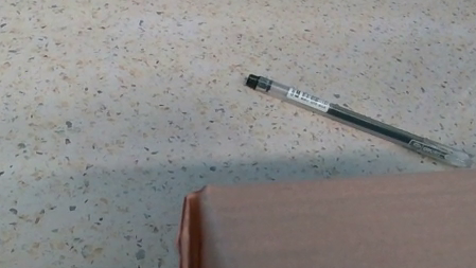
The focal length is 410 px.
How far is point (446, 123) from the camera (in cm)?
27.4
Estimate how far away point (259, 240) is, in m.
0.06
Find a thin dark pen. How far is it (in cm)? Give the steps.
Location: (355, 120)
Edges: (246, 80), (470, 164)
Apparent size = sqrt((470 - 246)^2 + (164 - 80)^2) = 239 px
Actual size: about 14.8 cm
Depth = focal length * actual size / apparent size = 410 * 14.8 / 239 = 25.4 cm
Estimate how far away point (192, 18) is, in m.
0.29
